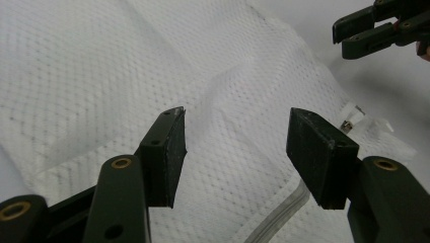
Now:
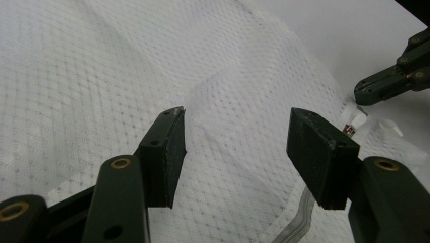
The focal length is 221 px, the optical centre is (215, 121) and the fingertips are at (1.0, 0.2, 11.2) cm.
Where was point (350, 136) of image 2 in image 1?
[347, 133]
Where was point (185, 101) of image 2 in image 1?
[207, 87]
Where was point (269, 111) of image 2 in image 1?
[277, 102]
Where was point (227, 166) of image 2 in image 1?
[240, 144]
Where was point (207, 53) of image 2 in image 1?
[226, 50]
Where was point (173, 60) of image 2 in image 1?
[198, 53]
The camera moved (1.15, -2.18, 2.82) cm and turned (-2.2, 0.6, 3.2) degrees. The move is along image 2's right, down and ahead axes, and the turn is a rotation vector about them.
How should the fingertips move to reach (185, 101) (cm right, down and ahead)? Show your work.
Same point in image 1: (207, 87)
Lens distortion: small
Corrected for the turn = (207, 87) rotated by (2.2, -0.6, -3.2) degrees = (202, 79)
Shift in y = 79 - 101 = -22 px
Pixels from centre = 79 - 121 = -42 px
Depth = (focal length * move down - pixels from centre * move ahead) / shift = (221 * (-2.18) - (-42) * 2.82) / (-22) = (-481.78 - (-118.44)) / (-22) = -363.34 / (-22) = 16.5 cm
Right of the camera = (x - centre x) * depth / focal length = (185 - 215) * 16.5 / 221 = -2.2 cm
Down from the camera = (y - centre y) * depth / focal length = (101 - 121) * 16.5 / 221 = -1.5 cm
Offset = (right, down, depth) - fingertips = (-2.2, -1.5, 16.5) - (1.0, 0.2, 11.2) = (-3.2, -1.7, 5.3) cm
Between the fingers? no
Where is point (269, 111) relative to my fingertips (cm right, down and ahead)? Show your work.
Same point in image 1: (277, 102)
Lens distortion: small
Corrected for the turn = (277, 102) rotated by (2.2, -0.6, -3.2) degrees = (273, 90)
Shift in y = 90 - 111 = -21 px
Pixels from centre = 90 - 121 = -31 px
Depth = (focal length * move down - pixels from centre * move ahead) / shift = (221 * (-2.18) - (-31) * 2.82) / (-21) = (-481.78 - (-87.42)) / (-21) = -394.36 / (-21) = 18.8 cm
Right of the camera = (x - centre x) * depth / focal length = (269 - 215) * 18.8 / 221 = 4.6 cm
Down from the camera = (y - centre y) * depth / focal length = (111 - 121) * 18.8 / 221 = -0.9 cm
Offset = (right, down, depth) - fingertips = (4.6, -0.9, 18.8) - (1.0, 0.2, 11.2) = (3.6, -1.1, 7.6) cm
Between the fingers? no
